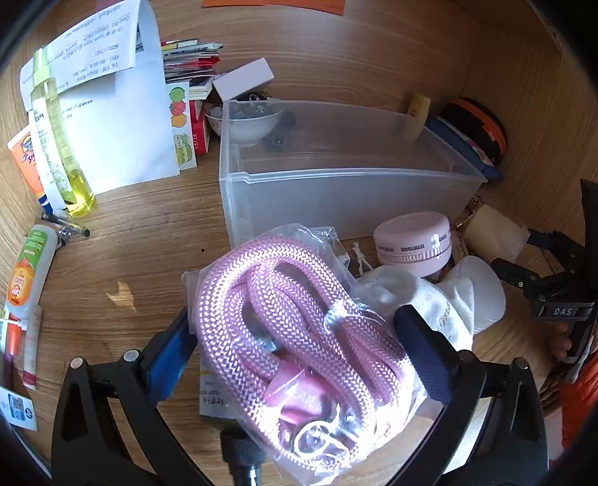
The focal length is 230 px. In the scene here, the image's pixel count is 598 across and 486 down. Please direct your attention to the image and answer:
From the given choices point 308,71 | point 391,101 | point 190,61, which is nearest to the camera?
point 190,61

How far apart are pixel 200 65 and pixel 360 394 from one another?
11.44 inches

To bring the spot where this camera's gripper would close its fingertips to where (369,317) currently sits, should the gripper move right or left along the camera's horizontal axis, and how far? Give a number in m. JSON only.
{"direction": "right", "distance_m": 0.031}

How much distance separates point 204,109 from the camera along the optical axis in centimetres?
23.2

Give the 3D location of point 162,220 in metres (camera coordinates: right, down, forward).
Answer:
(-0.133, -0.021, 0.195)

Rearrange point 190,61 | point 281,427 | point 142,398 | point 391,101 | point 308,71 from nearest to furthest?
point 142,398, point 281,427, point 190,61, point 308,71, point 391,101

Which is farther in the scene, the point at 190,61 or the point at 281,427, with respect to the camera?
the point at 190,61

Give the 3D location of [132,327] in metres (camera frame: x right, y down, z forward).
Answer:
(-0.121, 0.062, 0.126)

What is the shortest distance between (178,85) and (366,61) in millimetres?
305

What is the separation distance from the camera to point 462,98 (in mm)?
312

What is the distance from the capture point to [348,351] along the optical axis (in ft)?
0.28

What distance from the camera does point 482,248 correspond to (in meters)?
0.19

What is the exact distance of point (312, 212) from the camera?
0.16m

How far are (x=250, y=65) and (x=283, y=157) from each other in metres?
0.13

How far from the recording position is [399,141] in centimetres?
30.6

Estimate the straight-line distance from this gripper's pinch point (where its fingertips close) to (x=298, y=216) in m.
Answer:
0.06

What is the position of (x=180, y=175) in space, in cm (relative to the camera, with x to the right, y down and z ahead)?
(-14.3, -8.0, 24.3)

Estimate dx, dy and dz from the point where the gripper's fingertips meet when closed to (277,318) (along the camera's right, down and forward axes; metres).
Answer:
(-0.008, -0.006, -0.047)

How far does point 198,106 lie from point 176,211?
0.407 ft

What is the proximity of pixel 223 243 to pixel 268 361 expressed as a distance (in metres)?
0.13

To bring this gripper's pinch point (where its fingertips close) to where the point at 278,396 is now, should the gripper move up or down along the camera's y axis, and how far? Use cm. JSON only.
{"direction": "down", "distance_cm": 2.2}

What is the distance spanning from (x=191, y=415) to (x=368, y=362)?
0.11m

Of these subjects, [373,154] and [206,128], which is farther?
[373,154]

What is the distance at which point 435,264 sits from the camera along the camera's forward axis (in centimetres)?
14.1

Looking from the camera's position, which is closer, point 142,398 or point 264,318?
point 142,398

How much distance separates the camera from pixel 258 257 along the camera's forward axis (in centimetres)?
9.0

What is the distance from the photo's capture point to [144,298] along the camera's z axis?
0.14 meters
